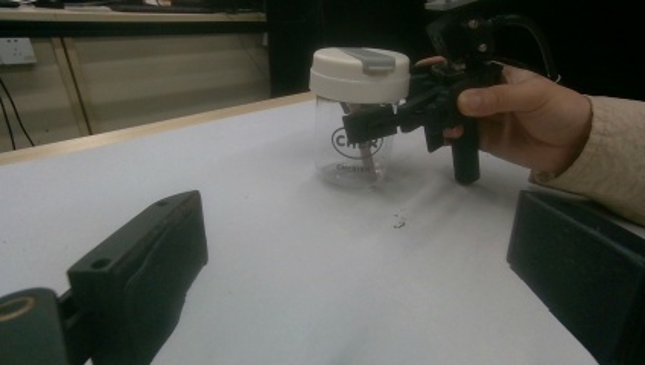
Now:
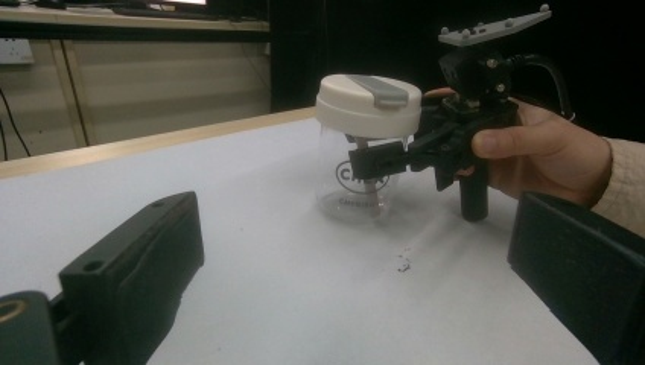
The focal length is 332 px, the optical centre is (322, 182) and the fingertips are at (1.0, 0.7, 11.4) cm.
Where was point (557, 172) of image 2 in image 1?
[541, 128]
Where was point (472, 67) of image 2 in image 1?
[456, 31]
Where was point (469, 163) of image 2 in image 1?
[456, 121]
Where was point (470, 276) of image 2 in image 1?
[462, 230]
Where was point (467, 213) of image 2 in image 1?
[460, 176]
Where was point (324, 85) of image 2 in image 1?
[317, 57]
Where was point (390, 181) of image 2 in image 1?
[384, 145]
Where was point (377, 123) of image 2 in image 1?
[367, 88]
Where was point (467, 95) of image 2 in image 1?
[453, 57]
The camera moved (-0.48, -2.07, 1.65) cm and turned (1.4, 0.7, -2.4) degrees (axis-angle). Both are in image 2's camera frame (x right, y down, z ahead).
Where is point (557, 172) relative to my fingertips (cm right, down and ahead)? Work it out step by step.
Match in image 1: (541, 128)
Lens distortion: small
Without the rotation = (541, 128) rotated by (-1.4, -0.7, 2.4) degrees = (536, 146)
Parallax in y = 146 - 172 = -26 px
Pixels from centre = 146 - 182 = -36 px
Depth = (focal length × move down - pixels from centre × move ahead) / parallax = (332 × (-2.07) - (-36) × 1.65) / (-26) = (-687.24 - (-59.4)) / (-26) = -627.84 / (-26) = 24.1 cm
Right of the camera ≈ 17.2 cm
Down from the camera ≈ -0.8 cm
Offset = (right, down, depth) - fingertips = (17.2, -0.8, 24.1) - (1.0, 0.7, 11.4) = (16.2, -1.5, 12.7) cm
If I closed now, would that point be between the fingertips? no
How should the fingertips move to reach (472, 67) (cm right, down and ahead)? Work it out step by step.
Match in image 1: (456, 31)
Lens distortion: small
Without the rotation = (456, 31) rotated by (-1.4, -0.7, 2.4) degrees = (456, 47)
Parallax in y = 47 - 67 = -20 px
Pixels from centre = 47 - 182 = -135 px
Depth = (focal length × move down - pixels from centre × move ahead) / parallax = (332 × (-2.07) - (-135) × 1.65) / (-20) = (-687.24 - (-222.75)) / (-20) = -464.49 / (-20) = 23.2 cm
Right of the camera = (x - centre x) × depth / focal length = (472 - 322) × 23.2 / 332 = 10.5 cm
Down from the camera = (y - centre y) × depth / focal length = (67 - 182) × 23.2 / 332 = -8.0 cm
Offset = (right, down, depth) - fingertips = (10.5, -8.0, 23.2) - (1.0, 0.7, 11.4) = (9.5, -8.7, 11.8) cm
If I closed now, would that point be between the fingertips? no
